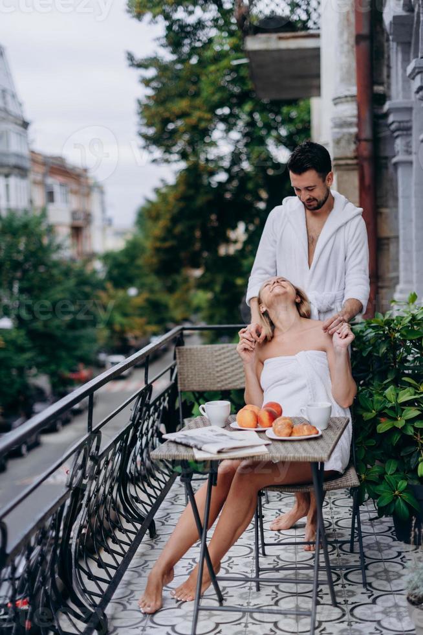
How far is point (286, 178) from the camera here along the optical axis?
15664 millimetres

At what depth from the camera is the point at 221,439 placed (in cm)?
277

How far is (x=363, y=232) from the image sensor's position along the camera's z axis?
364 cm

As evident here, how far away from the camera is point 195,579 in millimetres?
3223

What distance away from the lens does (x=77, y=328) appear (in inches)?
1438

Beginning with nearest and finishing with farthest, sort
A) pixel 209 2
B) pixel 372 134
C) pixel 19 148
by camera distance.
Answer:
pixel 372 134 < pixel 209 2 < pixel 19 148

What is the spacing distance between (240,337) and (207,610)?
122cm

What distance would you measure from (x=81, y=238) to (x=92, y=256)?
6.51 m

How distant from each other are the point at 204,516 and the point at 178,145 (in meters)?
14.7

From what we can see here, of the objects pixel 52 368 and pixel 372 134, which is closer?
pixel 372 134

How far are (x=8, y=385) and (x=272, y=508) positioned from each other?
1117 inches

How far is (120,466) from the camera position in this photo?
3.66 meters

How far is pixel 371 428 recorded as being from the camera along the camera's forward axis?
12.3ft

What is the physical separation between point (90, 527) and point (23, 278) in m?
32.1

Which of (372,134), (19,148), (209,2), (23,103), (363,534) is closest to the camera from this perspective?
(363,534)

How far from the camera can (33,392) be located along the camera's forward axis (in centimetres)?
3469

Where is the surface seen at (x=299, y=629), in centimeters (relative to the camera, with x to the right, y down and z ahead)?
(36, 129, 298)

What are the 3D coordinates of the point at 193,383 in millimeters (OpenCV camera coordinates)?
(-127, 454, 4980)

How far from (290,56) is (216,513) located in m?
7.18

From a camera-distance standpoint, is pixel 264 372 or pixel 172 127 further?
pixel 172 127

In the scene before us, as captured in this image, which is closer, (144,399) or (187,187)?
(144,399)

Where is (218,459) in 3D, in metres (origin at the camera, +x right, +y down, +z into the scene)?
(0.03, 0.52, 2.62)

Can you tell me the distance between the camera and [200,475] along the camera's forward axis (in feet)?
17.3
